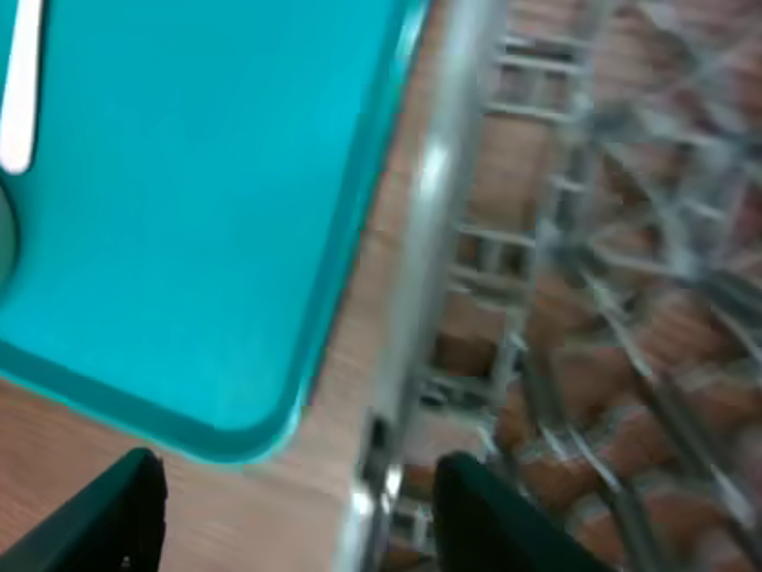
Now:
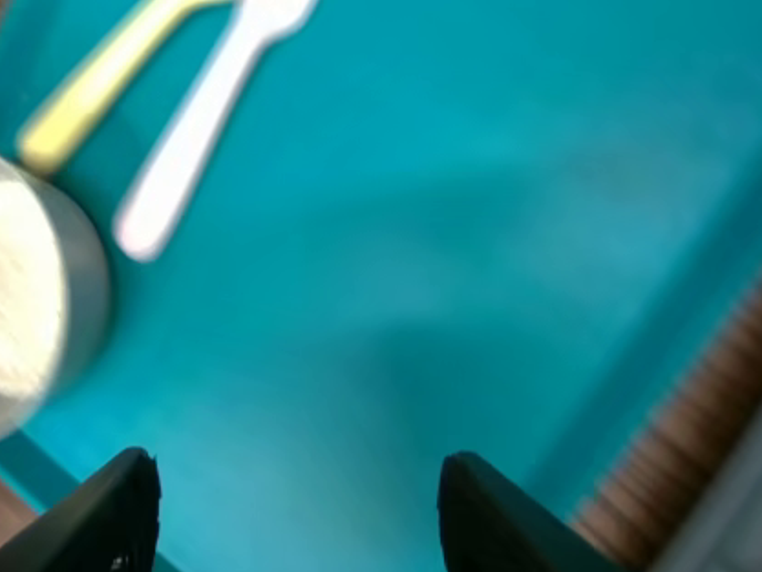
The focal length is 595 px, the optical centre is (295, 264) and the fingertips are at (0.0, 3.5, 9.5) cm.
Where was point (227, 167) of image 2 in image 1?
[58, 81]
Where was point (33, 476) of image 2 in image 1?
[1, 358]
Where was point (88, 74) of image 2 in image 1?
out of view
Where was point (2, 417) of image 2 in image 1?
out of view
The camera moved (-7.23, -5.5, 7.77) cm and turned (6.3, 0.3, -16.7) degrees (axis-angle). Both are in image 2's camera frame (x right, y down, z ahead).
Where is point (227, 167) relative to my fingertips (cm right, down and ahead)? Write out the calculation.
Match in image 1: (58, 81)
Lens distortion: small
With the camera's turn undone = (58, 81) rotated by (-6.3, -0.3, 16.7) degrees = (114, 91)
Shift in x = 114 - 227 = -113 px
Pixels from centre = 114 - 295 = -181 px
Depth = (focal length · move right - pixels from centre · move ahead) / shift = (595 · (-7.23) - (-181) · 7.77) / (-113) = (-4301.85 - (-1406.37)) / (-113) = -2895.48 / (-113) = 25.6 cm
Right of the camera = (x - centre x) · depth / focal length = (227 - 295) · 25.6 / 595 = -2.9 cm
Down from the camera = (y - centre y) · depth / focal length = (167 - 264) · 25.6 / 595 = -4.2 cm
From the fingertips = (right, down, depth) - fingertips = (-2.9, -4.2, 25.6) - (0.0, 3.5, 9.5) = (-2.9, -7.7, 16.1) cm
Between the fingers? no
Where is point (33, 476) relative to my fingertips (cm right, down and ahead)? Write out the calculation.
Match in image 1: (1, 358)
Lens distortion: small
With the camera's turn undone = (1, 358) rotated by (-6.3, -0.3, 16.7) degrees = (-32, 334)
Shift in y = 334 - 476 = -142 px
Pixels from centre = 334 - 264 = 70 px
Depth = (focal length · move down - pixels from centre · move ahead) / shift = (595 · (-5.5) - 70 · 7.77) / (-142) = (-3272.5 - 543.9) / (-142) = -3816.4 / (-142) = 26.9 cm
Right of the camera = (x - centre x) · depth / focal length = (33 - 295) · 26.9 / 595 = -11.8 cm
Down from the camera = (y - centre y) · depth / focal length = (476 - 264) · 26.9 / 595 = 9.6 cm
From the fingertips = (right, down, depth) - fingertips = (-11.8, 9.6, 26.9) - (0.0, 3.5, 9.5) = (-11.8, 6.1, 17.4) cm
Between the fingers? no
